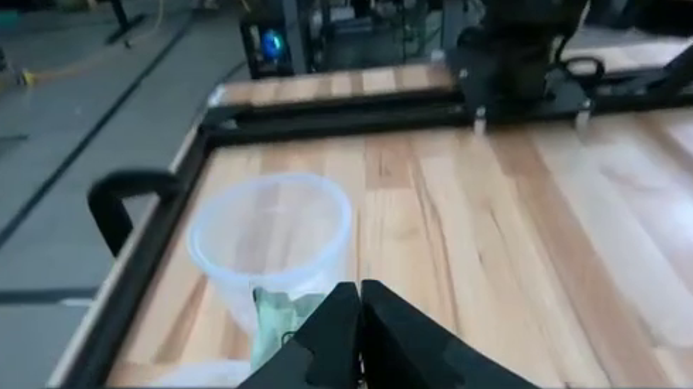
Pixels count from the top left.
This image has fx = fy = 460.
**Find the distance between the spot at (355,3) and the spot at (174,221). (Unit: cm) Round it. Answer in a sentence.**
From the spot at (355,3) to the spot at (174,221) it is 290 cm.

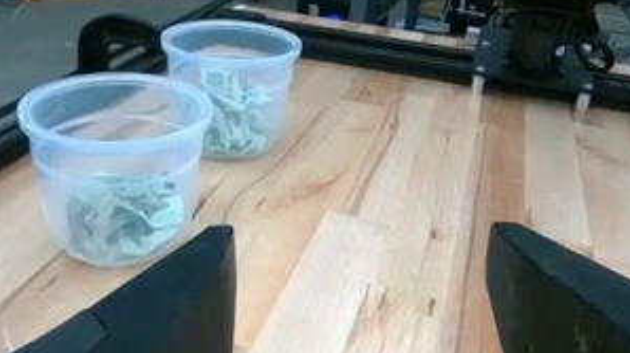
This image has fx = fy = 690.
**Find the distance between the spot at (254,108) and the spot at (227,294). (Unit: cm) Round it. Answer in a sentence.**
From the spot at (254,108) to the spot at (227,294) it is 42 cm.

